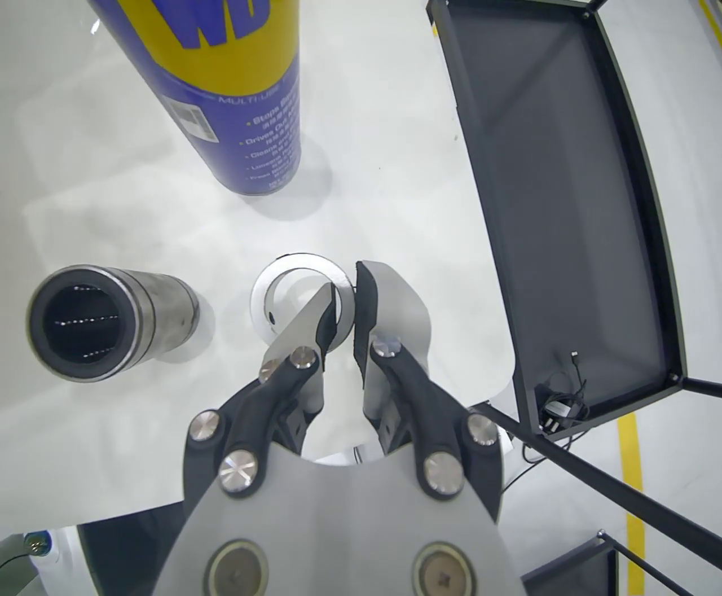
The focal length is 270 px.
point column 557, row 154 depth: 0.452 m.
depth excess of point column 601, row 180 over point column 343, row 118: 0.262 m.
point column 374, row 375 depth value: 0.084 m.
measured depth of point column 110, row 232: 0.174 m.
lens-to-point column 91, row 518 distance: 0.162 m.
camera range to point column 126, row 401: 0.171 m.
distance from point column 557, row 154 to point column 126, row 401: 0.664 m.
